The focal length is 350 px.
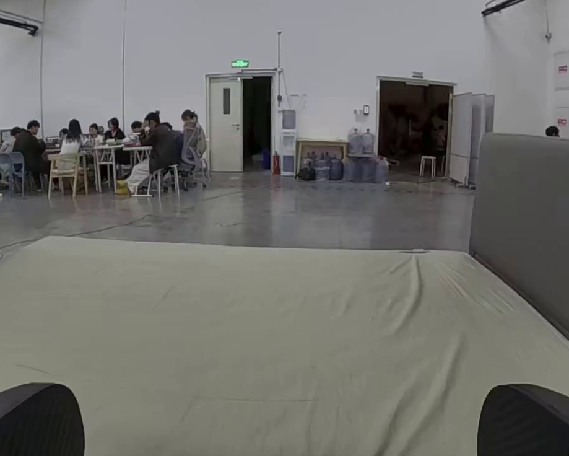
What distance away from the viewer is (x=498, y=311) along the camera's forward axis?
2.923 ft

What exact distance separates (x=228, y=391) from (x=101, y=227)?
132.54 inches

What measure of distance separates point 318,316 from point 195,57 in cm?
709.4

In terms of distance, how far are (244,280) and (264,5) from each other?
693.3 centimetres

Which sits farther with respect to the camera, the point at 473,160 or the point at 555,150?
the point at 473,160

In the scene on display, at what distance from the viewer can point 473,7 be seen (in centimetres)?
589.5

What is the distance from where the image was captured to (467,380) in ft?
2.083

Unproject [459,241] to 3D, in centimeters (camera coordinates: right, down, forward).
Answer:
(176.1, 14.9, 326.5)

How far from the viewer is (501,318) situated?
0.854 metres

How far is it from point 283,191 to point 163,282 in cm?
459.2

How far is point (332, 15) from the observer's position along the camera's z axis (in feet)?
20.463

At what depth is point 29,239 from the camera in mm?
2960

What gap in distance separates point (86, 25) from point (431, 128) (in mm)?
8340

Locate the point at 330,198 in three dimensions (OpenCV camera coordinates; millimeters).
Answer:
(682, -429, 5115)

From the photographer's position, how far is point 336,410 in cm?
59.2

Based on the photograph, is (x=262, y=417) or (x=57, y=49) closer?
(x=262, y=417)

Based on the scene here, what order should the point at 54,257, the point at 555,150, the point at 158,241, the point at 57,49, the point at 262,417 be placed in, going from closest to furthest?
the point at 262,417, the point at 555,150, the point at 54,257, the point at 158,241, the point at 57,49

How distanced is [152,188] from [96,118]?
138.89 inches

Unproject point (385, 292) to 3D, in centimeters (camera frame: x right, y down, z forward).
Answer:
(31.3, 20.0, 105.6)

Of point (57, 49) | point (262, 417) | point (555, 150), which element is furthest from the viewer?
point (57, 49)

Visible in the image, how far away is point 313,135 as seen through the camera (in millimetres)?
6991

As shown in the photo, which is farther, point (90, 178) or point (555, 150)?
point (90, 178)

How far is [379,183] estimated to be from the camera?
6278 millimetres
